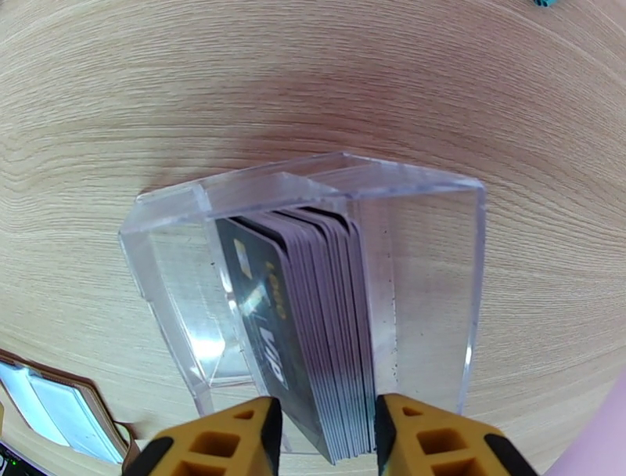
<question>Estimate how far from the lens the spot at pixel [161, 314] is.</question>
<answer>5.7 in from the camera.</answer>
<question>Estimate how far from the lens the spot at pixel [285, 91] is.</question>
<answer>4.5 in from the camera.</answer>
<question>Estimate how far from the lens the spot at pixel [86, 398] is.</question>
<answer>6.4 in from the camera.</answer>
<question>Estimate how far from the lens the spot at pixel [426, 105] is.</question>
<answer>4.7 in from the camera.</answer>
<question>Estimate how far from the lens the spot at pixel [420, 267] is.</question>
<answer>5.8 in from the camera.</answer>
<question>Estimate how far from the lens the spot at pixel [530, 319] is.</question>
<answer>6.5 in from the camera.</answer>
